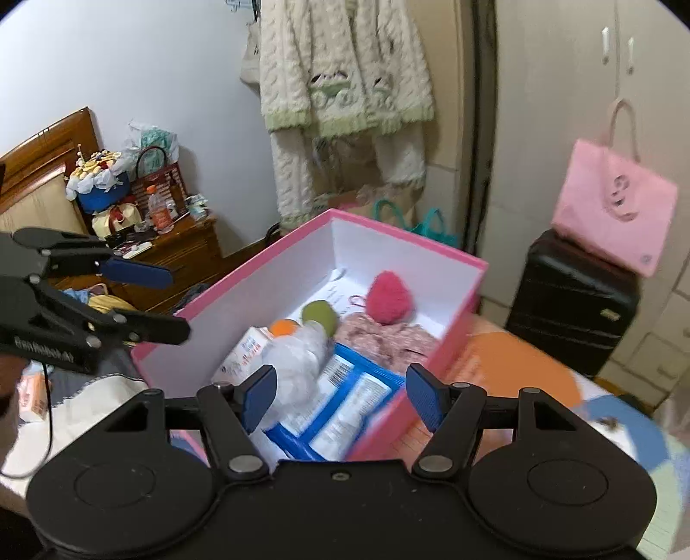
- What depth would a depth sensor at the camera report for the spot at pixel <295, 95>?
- 27.5 inches.
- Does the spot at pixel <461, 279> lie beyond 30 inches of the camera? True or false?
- False.
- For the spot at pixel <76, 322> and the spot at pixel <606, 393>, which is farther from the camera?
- The spot at pixel <606, 393>.
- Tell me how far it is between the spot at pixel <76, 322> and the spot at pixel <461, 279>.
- 12.9 inches.
